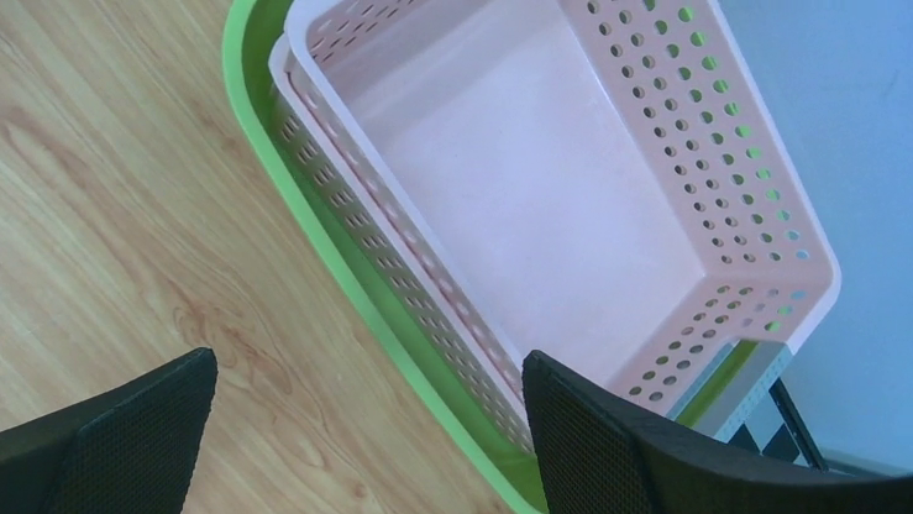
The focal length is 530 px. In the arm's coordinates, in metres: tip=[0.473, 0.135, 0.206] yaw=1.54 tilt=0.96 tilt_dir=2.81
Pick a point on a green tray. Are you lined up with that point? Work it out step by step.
Green tray: pixel (507, 482)
Going straight down, the gripper lands at: (260, 334)
Offset right in the picture ≈ 0.118 m
Offset up in the picture ≈ -0.077 m
Picture right, in the arm's axes = (cos(yaw), sin(yaw)) = (cos(1.54), sin(1.54)) = (0.031, 1.000)
Picture up, in the arm's axes = (-sin(yaw), cos(yaw)) = (-1.000, 0.031)
Move = offset right * picture right + offset up * picture up = 0.118 * (0.031, 1.000) + (-0.077) * (-1.000, 0.031) = (0.081, 0.116) m
Target = tip + move = (0.473, 0.135) + (0.081, 0.116) = (0.554, 0.251) m
Length of the move = sqrt(0.081^2 + 0.116^2) = 0.141 m
Lined up (within 0.02 m)? 0.141 >= 0.02, so no
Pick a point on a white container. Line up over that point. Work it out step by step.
White container: pixel (547, 129)
Going straight down, the gripper lands at: (260, 334)
Offset right in the picture ≈ 0.170 m
Offset up in the picture ≈ 0.130 m
Picture right, in the arm's axes = (cos(yaw), sin(yaw)) = (cos(1.54), sin(1.54)) = (0.031, 1.000)
Picture up, in the arm's axes = (-sin(yaw), cos(yaw)) = (-1.000, 0.031)
Move = offset right * picture right + offset up * picture up = 0.170 * (0.031, 1.000) + 0.130 * (-1.000, 0.031) = (-0.125, 0.174) m
Target = tip + move = (0.473, 0.135) + (-0.125, 0.174) = (0.348, 0.309) m
Length of the move = sqrt((-0.125)^2 + 0.174^2) = 0.214 m
Lined up before the move (within 0.02 m)? 0.214 >= 0.02, so no
